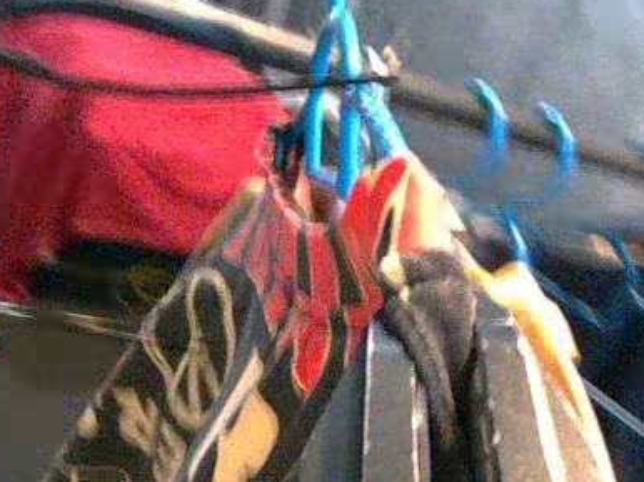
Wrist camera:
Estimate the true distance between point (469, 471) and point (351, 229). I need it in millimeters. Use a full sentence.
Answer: Measured in 3D, the distance from point (469, 471) to point (351, 229) is 51 mm.
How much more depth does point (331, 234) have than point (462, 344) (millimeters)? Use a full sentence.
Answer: The depth gap between point (462, 344) and the farther point (331, 234) is 41 mm.
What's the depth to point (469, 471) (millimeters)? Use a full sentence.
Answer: The distance from the camera to point (469, 471) comes out to 73 mm.
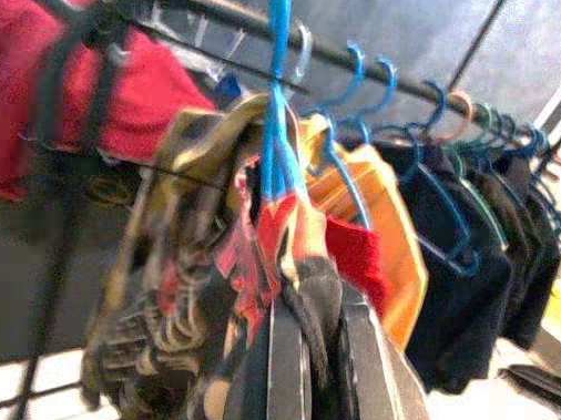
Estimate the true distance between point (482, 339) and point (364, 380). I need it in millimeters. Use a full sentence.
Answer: Measured in 3D, the distance from point (482, 339) to point (364, 380) is 555 mm.
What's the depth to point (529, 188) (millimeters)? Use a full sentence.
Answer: The distance from the camera to point (529, 188) comes out to 682 mm.
